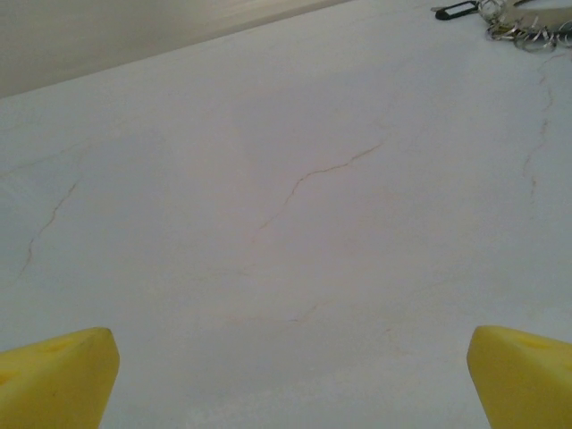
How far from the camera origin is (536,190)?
0.744 ft

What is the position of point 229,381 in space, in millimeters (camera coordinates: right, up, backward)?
(-31, -90, -188)

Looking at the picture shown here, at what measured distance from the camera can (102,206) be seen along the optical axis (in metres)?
0.293

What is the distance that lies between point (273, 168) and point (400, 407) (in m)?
0.187

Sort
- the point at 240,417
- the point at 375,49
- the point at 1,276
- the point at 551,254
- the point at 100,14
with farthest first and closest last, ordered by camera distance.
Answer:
the point at 100,14 > the point at 375,49 > the point at 1,276 > the point at 551,254 > the point at 240,417

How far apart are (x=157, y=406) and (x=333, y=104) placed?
10.67 inches

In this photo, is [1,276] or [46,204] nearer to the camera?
[1,276]

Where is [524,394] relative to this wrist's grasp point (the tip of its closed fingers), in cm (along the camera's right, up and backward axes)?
(4.8, -0.3, 2.0)

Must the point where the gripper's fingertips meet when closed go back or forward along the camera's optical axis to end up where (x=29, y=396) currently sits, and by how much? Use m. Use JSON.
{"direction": "back", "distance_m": 0.028}

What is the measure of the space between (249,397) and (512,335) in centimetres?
13.9

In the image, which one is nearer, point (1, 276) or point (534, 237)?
point (534, 237)

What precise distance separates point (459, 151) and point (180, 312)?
22.7 centimetres

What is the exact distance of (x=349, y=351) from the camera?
7.33 inches

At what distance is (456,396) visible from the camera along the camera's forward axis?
164 mm

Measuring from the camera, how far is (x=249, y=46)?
16.91 inches

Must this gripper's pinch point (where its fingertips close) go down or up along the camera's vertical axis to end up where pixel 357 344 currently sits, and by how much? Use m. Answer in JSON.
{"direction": "down", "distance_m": 0.035}

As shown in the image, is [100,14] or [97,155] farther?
[100,14]

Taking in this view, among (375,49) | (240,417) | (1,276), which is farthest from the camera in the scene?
(375,49)

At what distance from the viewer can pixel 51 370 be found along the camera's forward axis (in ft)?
0.231

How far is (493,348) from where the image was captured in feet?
0.273

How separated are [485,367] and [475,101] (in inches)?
10.51

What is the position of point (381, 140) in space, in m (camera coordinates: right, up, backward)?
(0.076, 0.059, -0.282)

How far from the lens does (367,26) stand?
40.7 cm

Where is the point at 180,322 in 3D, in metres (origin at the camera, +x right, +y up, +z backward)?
(-0.065, -0.066, -0.214)

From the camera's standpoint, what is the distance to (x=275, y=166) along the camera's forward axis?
286 millimetres

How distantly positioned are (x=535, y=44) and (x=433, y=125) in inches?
5.92

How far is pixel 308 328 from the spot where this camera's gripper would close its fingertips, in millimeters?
109
